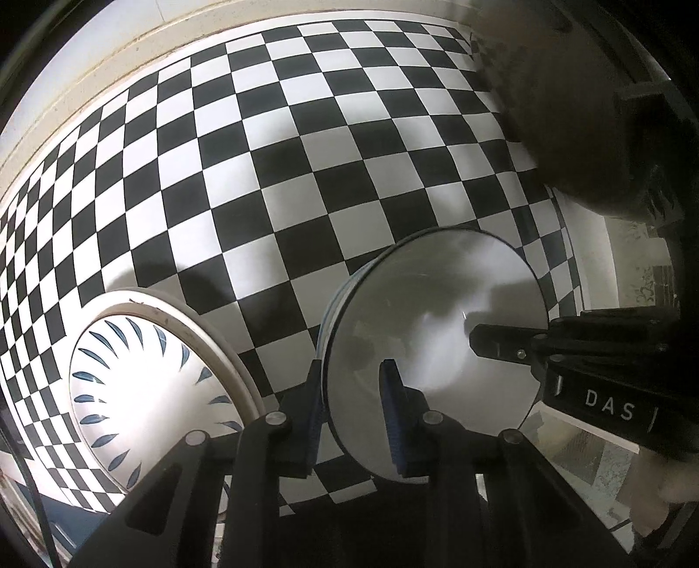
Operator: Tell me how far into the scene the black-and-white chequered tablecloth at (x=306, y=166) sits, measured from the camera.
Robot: 0.197 m
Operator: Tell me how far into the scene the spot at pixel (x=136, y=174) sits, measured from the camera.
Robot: 0.169 m
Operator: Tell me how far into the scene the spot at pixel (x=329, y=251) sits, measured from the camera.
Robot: 0.202 m
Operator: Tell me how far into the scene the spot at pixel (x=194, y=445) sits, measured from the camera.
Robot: 0.063 m
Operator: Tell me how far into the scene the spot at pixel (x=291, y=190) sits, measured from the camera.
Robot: 0.195 m
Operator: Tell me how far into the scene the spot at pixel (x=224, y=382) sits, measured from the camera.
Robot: 0.156 m
